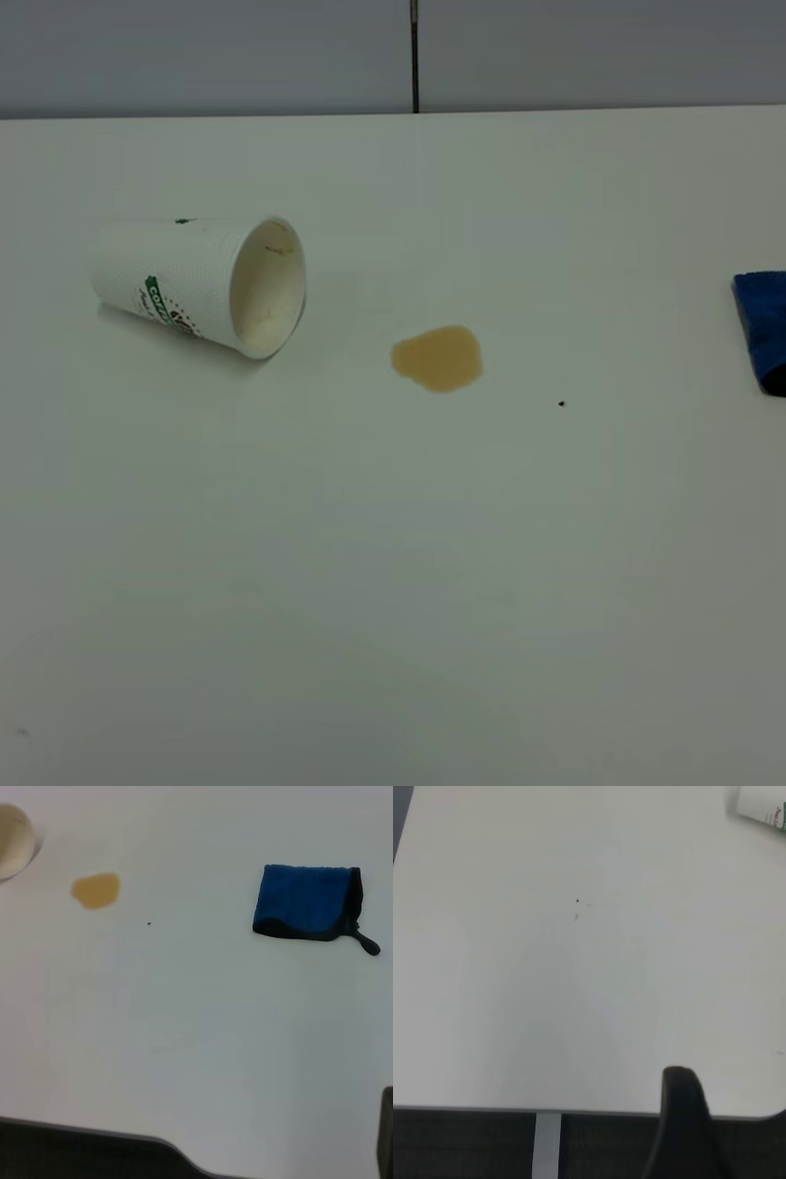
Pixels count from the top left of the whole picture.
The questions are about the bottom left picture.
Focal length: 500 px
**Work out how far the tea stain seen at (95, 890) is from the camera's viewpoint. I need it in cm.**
62.4 cm.

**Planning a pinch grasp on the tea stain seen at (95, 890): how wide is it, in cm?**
5.5 cm.

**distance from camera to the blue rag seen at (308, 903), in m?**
0.606 m.

